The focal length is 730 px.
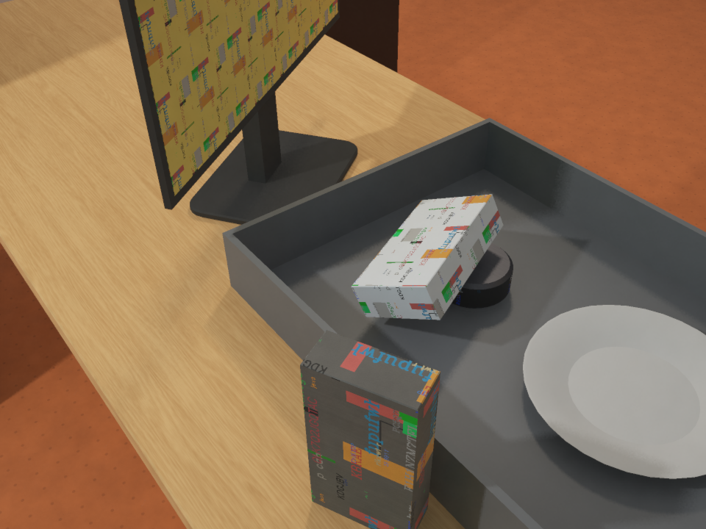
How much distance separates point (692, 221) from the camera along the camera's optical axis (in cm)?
190.9

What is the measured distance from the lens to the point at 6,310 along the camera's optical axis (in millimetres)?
1685

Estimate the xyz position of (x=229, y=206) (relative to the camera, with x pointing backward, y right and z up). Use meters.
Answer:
(-0.925, -0.156, 0.073)

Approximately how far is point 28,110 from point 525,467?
93.7 centimetres

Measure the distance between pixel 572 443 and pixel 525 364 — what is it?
0.307 feet

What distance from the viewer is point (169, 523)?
1.266 metres

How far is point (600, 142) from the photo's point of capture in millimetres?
2221

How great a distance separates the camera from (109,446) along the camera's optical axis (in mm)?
1391

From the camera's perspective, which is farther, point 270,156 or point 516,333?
point 270,156

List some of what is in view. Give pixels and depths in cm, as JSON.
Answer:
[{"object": "plate", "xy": [623, 388], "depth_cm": 69.4}, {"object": "box", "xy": [369, 432], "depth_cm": 51.2}]

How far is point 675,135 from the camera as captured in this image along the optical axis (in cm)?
224.5

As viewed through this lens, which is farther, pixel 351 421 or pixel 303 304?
pixel 303 304

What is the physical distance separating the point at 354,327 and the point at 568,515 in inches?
11.05

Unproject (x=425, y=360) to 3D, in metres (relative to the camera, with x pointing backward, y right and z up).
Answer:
(-0.730, 0.072, -0.096)

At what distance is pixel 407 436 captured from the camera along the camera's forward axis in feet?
1.620

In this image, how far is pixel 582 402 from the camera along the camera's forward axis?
68.1cm

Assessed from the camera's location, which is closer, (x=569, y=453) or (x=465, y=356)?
(x=569, y=453)

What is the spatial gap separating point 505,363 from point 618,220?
24.6 cm
